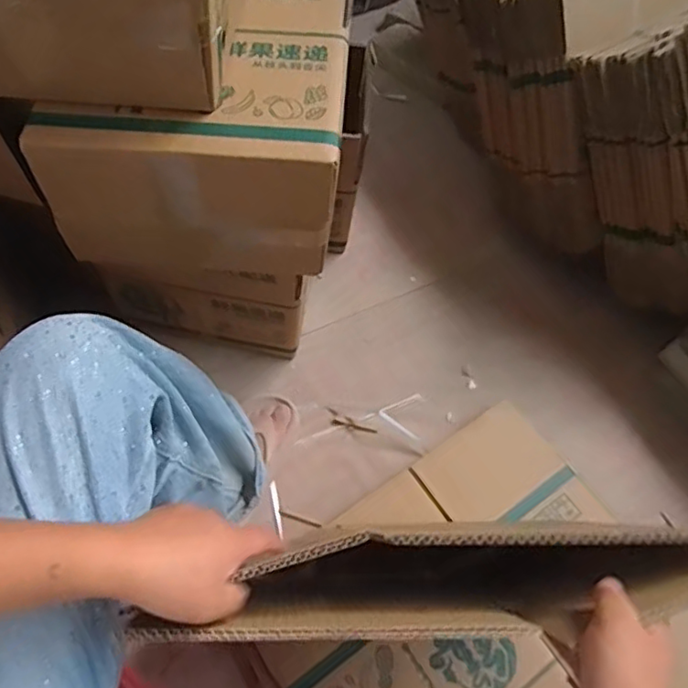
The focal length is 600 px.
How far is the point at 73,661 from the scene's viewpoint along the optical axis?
17.64 inches

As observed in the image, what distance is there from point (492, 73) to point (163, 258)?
24.86 inches

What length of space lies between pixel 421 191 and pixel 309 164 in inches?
26.14

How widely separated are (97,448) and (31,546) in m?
0.13

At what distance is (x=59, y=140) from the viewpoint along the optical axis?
1.663 ft

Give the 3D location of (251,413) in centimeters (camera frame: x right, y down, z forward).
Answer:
(-13.8, 9.7, 87.0)

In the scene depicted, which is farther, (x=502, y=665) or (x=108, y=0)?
(x=502, y=665)

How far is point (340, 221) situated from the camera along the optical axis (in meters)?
0.99

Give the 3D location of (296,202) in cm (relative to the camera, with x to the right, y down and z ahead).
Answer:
(-4.8, -14.1, 57.6)

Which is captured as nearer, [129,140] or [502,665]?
[129,140]

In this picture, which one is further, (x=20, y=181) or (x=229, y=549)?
(x=20, y=181)

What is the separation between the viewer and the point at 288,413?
0.90 m

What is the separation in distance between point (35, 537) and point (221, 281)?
0.45 meters

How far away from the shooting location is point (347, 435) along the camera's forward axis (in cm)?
92.5

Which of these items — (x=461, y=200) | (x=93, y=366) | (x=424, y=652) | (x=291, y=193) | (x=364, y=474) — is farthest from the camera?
(x=461, y=200)

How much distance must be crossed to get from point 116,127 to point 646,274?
0.78 metres

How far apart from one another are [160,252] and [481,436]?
1.743ft

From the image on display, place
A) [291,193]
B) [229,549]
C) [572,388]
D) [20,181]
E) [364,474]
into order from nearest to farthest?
1. [229,549]
2. [291,193]
3. [20,181]
4. [364,474]
5. [572,388]

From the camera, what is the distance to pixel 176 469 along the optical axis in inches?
24.88

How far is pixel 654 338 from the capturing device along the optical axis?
3.277 feet

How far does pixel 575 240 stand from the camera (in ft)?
3.25

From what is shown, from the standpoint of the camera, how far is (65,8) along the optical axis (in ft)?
1.49

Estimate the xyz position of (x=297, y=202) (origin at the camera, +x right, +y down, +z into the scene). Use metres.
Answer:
(-0.047, -0.141, 0.576)
